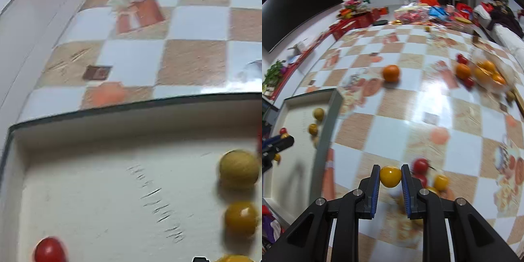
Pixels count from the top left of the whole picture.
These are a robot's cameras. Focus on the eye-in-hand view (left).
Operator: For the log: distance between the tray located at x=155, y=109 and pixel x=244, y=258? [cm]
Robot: 12.7 cm
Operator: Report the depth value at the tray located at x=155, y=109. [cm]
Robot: 20.9 cm
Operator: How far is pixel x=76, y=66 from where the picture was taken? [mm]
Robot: 300 mm
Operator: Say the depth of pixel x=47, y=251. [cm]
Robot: 17.4 cm
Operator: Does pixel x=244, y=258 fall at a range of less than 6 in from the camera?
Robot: yes
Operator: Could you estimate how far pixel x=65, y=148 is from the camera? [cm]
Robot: 23.9 cm
